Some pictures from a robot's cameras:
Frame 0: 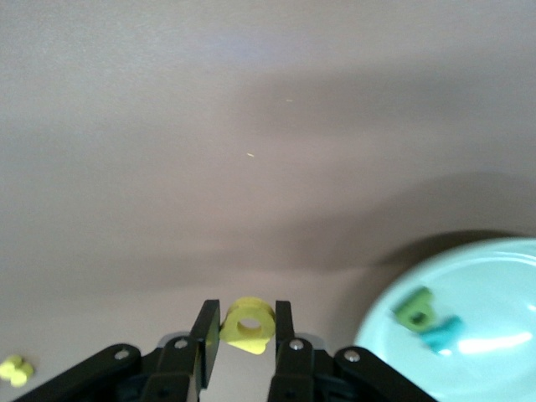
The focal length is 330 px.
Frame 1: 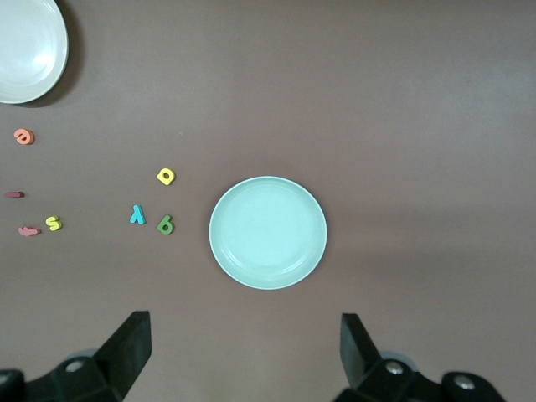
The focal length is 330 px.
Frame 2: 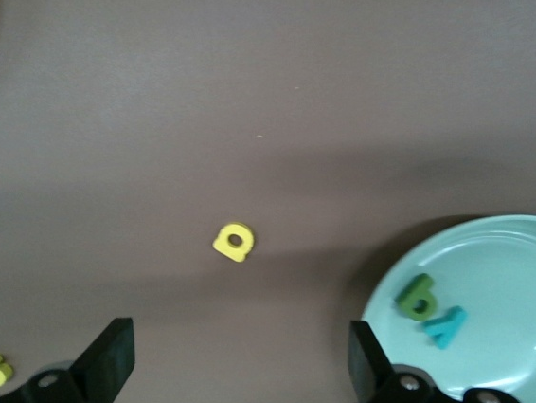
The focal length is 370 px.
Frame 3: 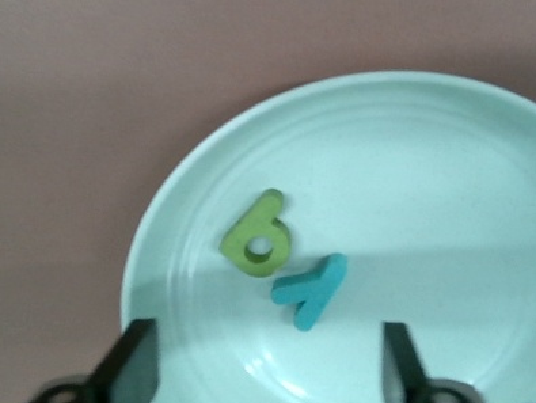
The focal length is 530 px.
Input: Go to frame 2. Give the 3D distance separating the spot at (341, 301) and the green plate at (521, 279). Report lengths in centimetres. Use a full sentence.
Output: Measured point to point, the spot at (341, 301) and the green plate at (521, 279) are 13.1 centimetres apart.
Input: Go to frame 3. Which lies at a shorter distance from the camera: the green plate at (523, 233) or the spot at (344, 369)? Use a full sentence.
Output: Looking at the green plate at (523, 233) and the spot at (344, 369), what sits nearer the lens is the green plate at (523, 233).
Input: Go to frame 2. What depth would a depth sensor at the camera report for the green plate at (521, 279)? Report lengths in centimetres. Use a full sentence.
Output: Seen from the camera, the green plate at (521, 279) lies at a depth of 26.6 centimetres.
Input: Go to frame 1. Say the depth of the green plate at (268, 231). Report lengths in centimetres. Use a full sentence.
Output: The image puts the green plate at (268, 231) at a depth of 56.7 centimetres.
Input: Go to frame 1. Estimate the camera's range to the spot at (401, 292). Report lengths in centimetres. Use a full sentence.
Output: The camera sees the spot at (401, 292) at a depth of 58.5 centimetres.
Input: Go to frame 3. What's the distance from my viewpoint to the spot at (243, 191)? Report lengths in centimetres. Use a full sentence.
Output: The distance between the lens and the spot at (243, 191) is 20.3 centimetres.
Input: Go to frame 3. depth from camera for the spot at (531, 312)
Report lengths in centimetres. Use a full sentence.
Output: The image puts the spot at (531, 312) at a depth of 21.3 centimetres.
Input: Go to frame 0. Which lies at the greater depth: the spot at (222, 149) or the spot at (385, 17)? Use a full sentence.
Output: Seen from the camera, of the spot at (222, 149) and the spot at (385, 17) the further one is the spot at (222, 149).
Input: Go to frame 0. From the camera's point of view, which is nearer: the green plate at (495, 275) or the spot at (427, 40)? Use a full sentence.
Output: For the green plate at (495, 275) versus the spot at (427, 40), closer to the camera is the spot at (427, 40).
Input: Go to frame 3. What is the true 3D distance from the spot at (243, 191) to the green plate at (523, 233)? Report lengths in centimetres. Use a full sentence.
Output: The Euclidean distance from the spot at (243, 191) to the green plate at (523, 233) measures 11.0 centimetres.
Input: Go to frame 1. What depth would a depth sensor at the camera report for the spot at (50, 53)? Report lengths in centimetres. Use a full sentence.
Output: In camera coordinates, the spot at (50, 53) has a depth of 51.1 centimetres.
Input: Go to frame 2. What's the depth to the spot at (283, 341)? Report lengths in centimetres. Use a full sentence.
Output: The spot at (283, 341) has a depth from the camera of 28.7 centimetres.
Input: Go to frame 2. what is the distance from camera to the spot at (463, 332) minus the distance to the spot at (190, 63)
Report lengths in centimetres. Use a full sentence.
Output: The depth of the spot at (463, 332) exceeds that of the spot at (190, 63) by 3.8 centimetres.
